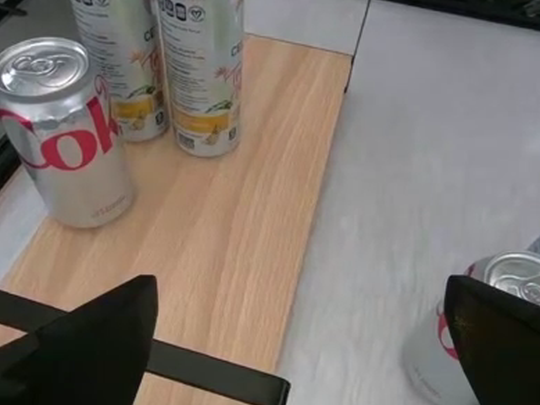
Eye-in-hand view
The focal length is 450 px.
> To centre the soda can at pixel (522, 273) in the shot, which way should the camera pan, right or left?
right
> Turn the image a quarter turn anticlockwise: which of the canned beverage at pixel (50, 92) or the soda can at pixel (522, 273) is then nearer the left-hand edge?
the canned beverage
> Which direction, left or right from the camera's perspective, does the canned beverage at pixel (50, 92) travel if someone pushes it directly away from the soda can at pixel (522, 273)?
left
